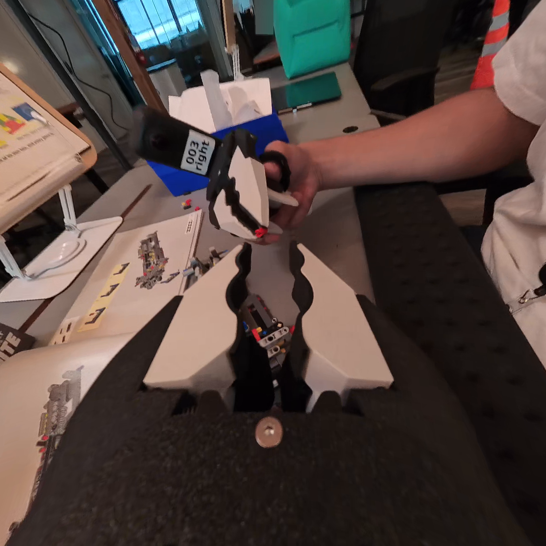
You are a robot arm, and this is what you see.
how much farther is the document stand located at (x=90, y=152) compared to point (x=424, y=345)
Give it in centimeters. Just the number.
26.5
how much farther is point (x=244, y=70) compared to the blue box located at (x=265, y=130)
Give it in centimeters. Just the number.
227.5
how much farther is point (x=19, y=241) compared to the open instruction booklet located at (x=153, y=251)
Give it in centimeters. Just the number.
152.8
how much farther is point (x=127, y=143) compared to point (x=457, y=171)
Give it in centimeters. Just the number.
411.4
What is the depth value of point (x=442, y=34)? Give it in centimeters. Just the number.
78.4
